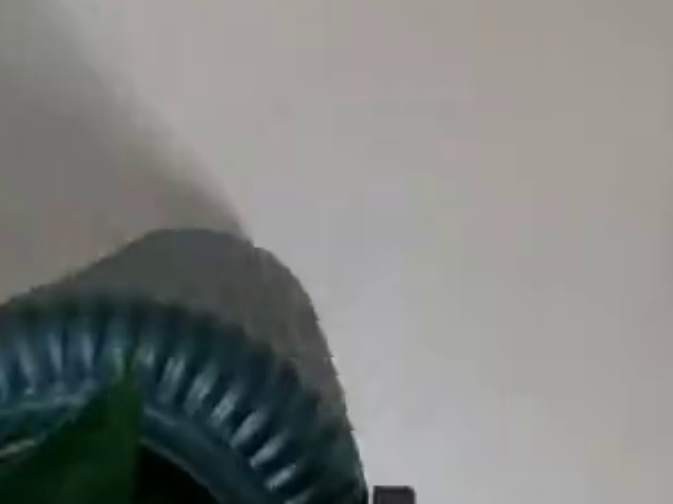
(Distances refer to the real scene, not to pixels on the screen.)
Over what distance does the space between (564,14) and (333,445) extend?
31.6 cm

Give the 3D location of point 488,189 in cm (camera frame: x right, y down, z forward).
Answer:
(7.0, -2.9, 40.3)

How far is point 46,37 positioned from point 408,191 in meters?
0.164

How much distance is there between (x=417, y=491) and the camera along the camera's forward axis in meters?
0.410

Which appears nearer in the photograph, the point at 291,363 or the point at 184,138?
the point at 291,363

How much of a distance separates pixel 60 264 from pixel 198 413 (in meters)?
0.247

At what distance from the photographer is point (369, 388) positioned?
399mm

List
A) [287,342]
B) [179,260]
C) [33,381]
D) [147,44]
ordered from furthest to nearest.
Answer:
1. [147,44]
2. [179,260]
3. [287,342]
4. [33,381]

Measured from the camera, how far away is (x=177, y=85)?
0.366 metres

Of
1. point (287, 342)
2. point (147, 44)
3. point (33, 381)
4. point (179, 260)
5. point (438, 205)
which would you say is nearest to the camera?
point (33, 381)

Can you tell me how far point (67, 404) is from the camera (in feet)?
0.435

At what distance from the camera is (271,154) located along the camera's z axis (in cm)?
37.8

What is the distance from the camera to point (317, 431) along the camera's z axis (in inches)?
5.42

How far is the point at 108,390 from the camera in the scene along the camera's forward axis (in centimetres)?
13.1

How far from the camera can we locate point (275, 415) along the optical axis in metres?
0.135

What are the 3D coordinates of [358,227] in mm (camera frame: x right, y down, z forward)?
(10, -11, 390)

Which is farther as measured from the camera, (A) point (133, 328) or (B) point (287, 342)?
(B) point (287, 342)

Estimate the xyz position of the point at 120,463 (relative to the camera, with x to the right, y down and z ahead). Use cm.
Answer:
(-3.1, 3.1, 13.1)

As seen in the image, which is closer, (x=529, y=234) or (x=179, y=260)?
(x=179, y=260)

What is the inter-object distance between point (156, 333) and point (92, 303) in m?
0.012

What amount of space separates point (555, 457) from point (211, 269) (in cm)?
26.7

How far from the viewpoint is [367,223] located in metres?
0.391
